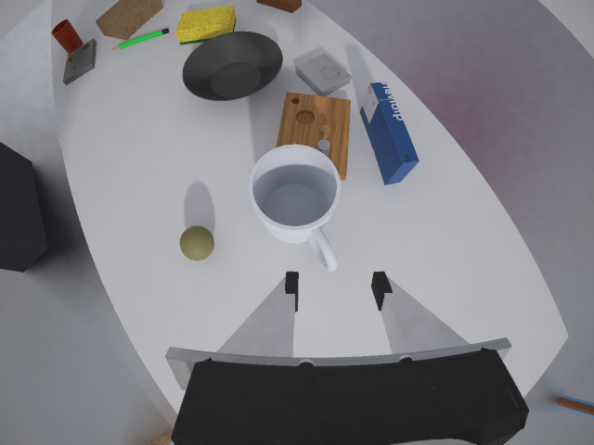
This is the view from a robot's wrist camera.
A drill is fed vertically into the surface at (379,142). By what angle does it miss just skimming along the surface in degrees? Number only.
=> 0
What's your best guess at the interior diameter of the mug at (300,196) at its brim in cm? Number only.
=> 7.6
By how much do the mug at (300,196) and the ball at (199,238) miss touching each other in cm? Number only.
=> 5.8
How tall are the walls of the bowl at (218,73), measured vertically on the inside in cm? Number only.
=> 3.7
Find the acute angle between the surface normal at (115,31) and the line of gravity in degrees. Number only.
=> 90
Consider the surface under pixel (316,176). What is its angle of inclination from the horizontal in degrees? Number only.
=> 88
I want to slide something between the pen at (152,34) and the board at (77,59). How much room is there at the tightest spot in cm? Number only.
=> 4.5
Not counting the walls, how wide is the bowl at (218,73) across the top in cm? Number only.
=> 14.1
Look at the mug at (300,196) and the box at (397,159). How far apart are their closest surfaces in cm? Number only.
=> 7.8
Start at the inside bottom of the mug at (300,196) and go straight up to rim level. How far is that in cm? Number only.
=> 8.6
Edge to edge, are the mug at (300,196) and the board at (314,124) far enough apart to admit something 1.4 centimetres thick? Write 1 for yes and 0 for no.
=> 0
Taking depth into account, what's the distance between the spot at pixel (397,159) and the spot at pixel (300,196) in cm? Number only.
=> 12.2
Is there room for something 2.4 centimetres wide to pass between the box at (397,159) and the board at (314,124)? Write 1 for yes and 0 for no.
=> 0
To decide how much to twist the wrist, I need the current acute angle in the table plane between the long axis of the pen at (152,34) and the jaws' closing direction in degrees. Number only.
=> 11
